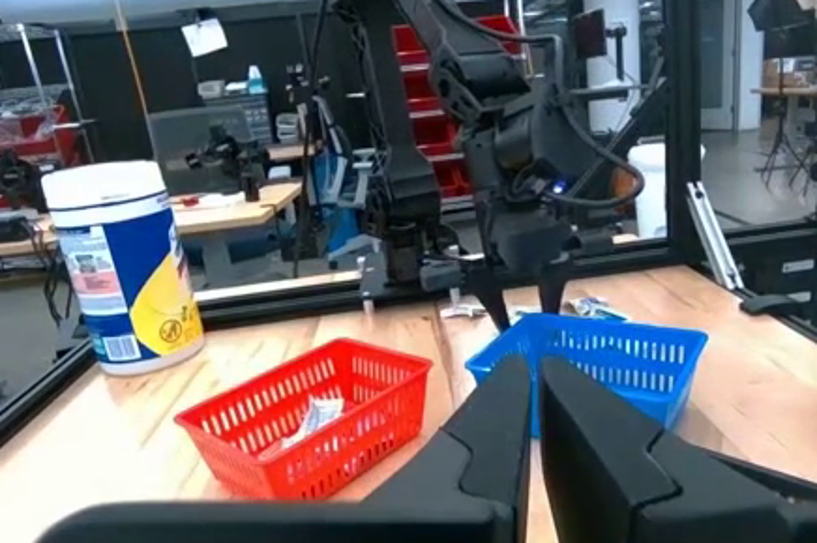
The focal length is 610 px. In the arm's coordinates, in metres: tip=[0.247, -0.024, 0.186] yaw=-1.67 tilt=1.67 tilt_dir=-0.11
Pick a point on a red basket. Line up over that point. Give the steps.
Red basket: at (237, 425)
Spot straight below the gripper: below the image
Gap right in the image ≈ -0.205 m
Gap up in the image ≈ 0.304 m
Image right, in the arm's axes = (cos(yaw), sin(yaw)) = (cos(-1.67), sin(-1.67)) = (-0.099, -0.995)
Image up, in the arm's axes = (-sin(yaw), cos(yaw)) = (0.995, -0.099)
Move = gap right × image right + gap up × image up = -0.205 × (-0.099, -0.995) + 0.304 × (0.995, -0.099) = (0.323, 0.174) m
Goal = tip + move = (0.247, -0.024) + (0.323, 0.174) = (0.570, 0.150) m
Distance to move = √(0.323² + 0.174²) = 0.367 m
Lined up already (within 0.02 m)? 0.367 ≥ 0.02, so no
